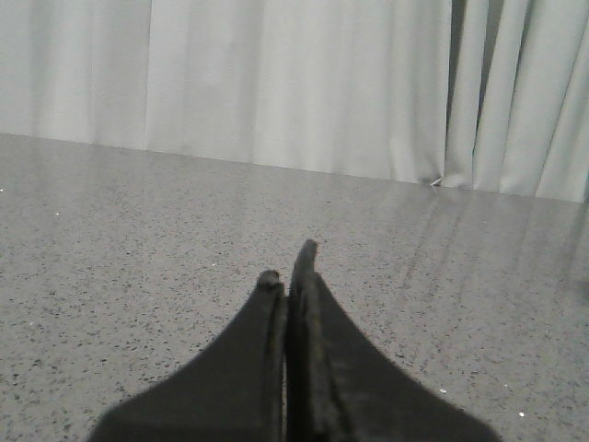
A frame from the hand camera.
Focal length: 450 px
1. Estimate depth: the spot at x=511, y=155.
0.807 m.
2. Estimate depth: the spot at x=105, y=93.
0.736 m.
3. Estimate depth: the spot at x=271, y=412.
0.063 m.
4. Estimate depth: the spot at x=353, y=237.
0.505 m.
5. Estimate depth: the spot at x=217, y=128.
0.763 m.
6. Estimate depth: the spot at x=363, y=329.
0.325 m.
